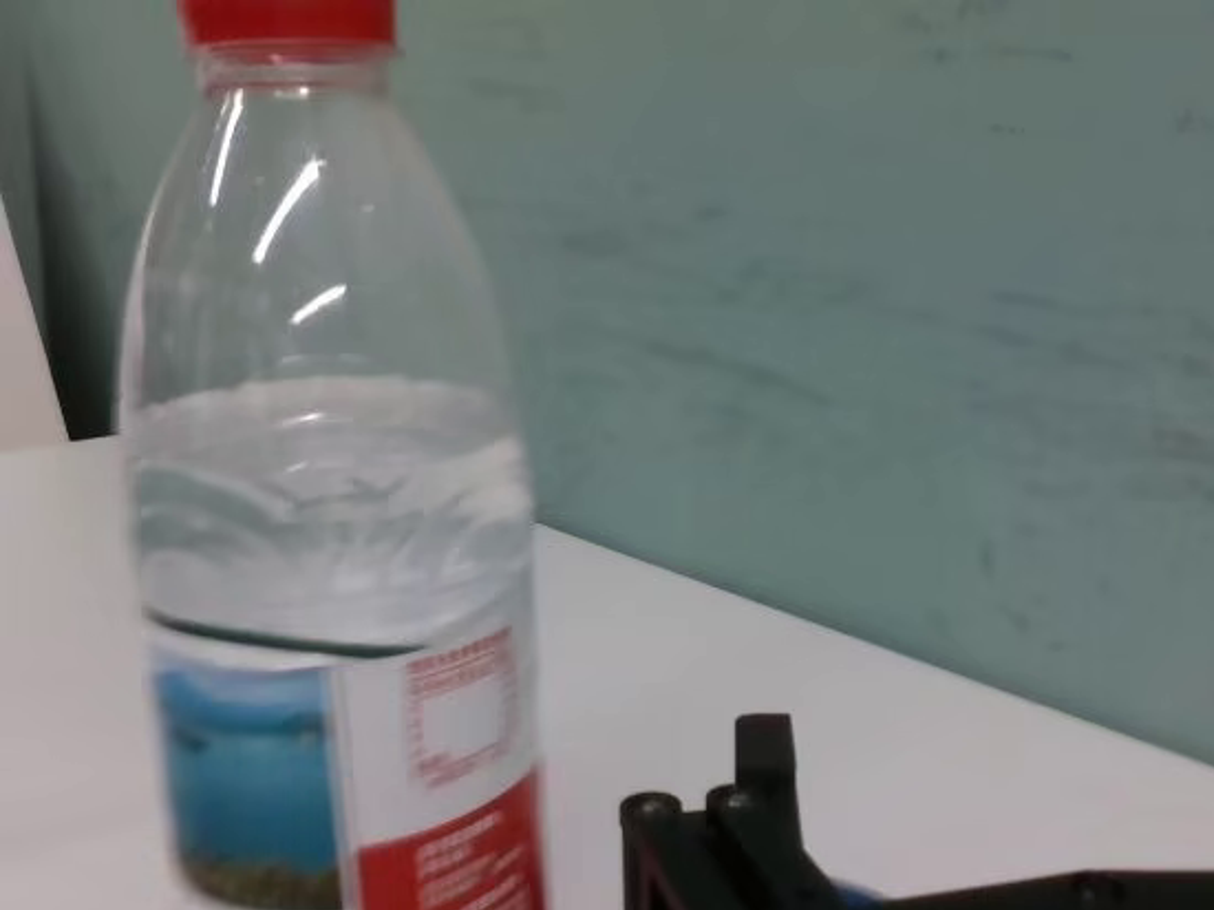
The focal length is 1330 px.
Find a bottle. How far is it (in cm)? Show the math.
Location: (334, 575)
Opposite edges: (130, 537), (534, 523)
Apparent size = √((534 - 130)² + (537 - 523)²) = 404 px
Actual size ≈ 6.2 cm
Distance = focal length · actual size / apparent size = 1330 · 6.2 / 404 = 20.4 cm
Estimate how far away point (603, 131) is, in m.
0.59
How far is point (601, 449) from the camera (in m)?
0.64
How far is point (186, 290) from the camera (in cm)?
20.0
